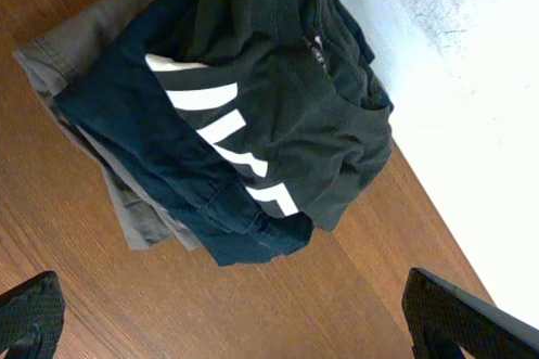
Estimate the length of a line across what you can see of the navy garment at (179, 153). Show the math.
Physical size ≈ 22.4 cm
Edge pixels: (126, 28), (227, 264)
Size in pixels = √((227 − 126)² + (264 − 28)²) = 257 px
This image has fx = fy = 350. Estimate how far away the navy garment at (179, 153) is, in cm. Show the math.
Depth = focal length × physical size ÷ size in pixels = 350 × 22.4 ÷ 257 = 30.5 cm
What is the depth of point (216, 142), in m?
0.266
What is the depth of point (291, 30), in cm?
26.3
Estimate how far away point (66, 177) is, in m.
0.338
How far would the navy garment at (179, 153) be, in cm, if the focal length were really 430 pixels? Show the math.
Depth = focal length × physical size ÷ size in pixels = 430 × 22.4 ÷ 257 = 37.5 cm
